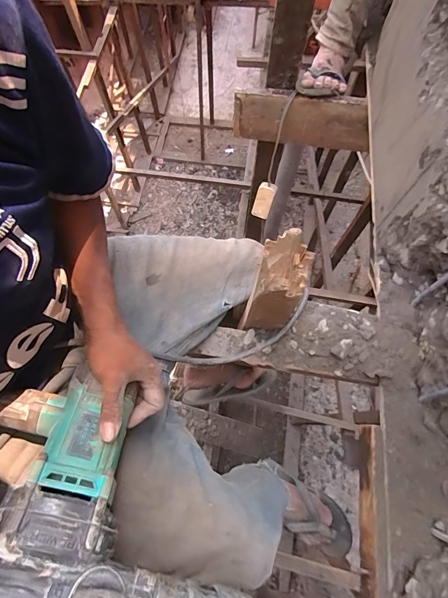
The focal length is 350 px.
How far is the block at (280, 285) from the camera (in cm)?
47.3
